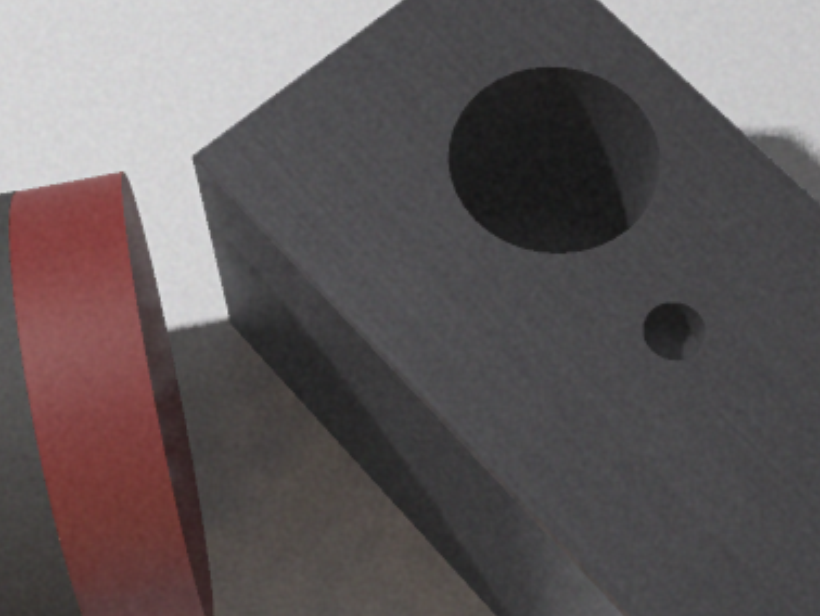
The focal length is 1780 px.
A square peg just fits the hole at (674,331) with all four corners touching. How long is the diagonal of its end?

~0.8 centimetres.

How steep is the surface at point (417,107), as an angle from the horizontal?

~0°.

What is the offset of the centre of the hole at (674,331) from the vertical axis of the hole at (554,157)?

~2.9 centimetres.

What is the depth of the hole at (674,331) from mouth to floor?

~0.6 centimetres.

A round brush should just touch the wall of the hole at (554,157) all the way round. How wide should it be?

~2.9 centimetres.

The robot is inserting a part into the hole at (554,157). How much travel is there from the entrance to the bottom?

~3.4 centimetres.

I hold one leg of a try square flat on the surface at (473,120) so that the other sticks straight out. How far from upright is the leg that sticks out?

~90°.

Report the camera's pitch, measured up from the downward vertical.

~24°.

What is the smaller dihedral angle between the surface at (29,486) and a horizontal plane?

~37°.

